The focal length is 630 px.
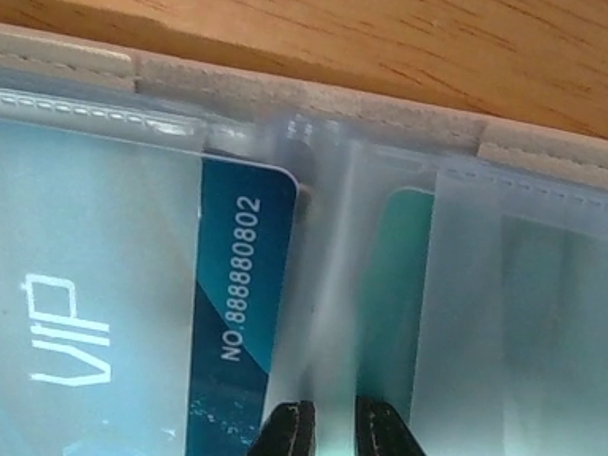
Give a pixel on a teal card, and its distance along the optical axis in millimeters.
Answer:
(385,292), 82 millimeters

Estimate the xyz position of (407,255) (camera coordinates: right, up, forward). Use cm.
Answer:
(1.3, -0.4, 7.9)

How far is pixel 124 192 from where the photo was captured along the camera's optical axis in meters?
0.080

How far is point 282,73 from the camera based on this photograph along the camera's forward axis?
78 mm

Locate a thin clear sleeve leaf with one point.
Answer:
[331,235]

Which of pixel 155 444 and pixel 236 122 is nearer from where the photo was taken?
pixel 236 122

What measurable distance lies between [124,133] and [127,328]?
2.9cm

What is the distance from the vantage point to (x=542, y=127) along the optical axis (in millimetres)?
75

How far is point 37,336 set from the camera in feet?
0.306

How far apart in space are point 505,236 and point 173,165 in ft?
0.138

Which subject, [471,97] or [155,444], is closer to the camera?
[471,97]

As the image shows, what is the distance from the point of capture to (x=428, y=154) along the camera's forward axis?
2.94 inches

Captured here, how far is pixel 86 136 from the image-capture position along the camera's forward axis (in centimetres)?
7.7

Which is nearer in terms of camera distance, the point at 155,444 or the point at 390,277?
the point at 390,277

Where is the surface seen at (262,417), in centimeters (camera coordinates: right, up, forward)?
(-0.6, -2.9, 9.6)

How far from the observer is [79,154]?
7.8 centimetres

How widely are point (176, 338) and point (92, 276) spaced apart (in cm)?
1.4

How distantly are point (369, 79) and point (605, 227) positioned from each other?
0.034m

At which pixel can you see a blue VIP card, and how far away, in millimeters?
[64, 345], 93 millimeters

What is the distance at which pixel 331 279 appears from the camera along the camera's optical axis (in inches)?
3.24
